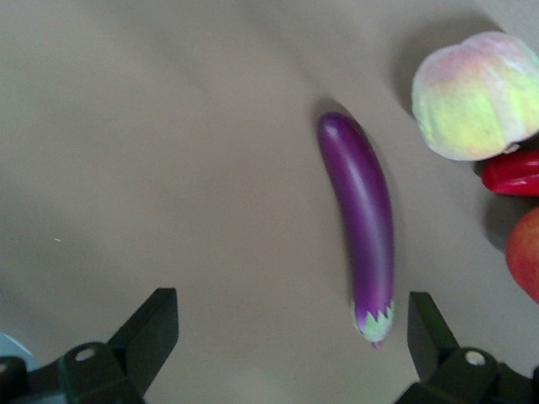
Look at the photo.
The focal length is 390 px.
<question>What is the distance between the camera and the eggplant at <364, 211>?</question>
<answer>Roughly 30.0 centimeters</answer>
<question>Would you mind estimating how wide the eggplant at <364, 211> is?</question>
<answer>Roughly 4.1 centimeters</answer>
